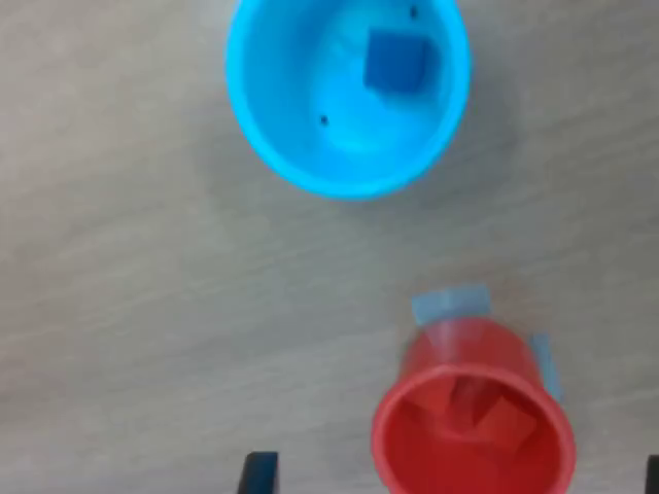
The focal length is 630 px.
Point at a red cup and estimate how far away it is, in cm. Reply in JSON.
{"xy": [467, 422], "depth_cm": 37.5}
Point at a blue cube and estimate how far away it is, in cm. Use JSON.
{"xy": [396, 56], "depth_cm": 28.7}
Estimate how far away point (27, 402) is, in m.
0.450
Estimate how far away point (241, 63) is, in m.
0.266
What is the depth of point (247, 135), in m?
0.275
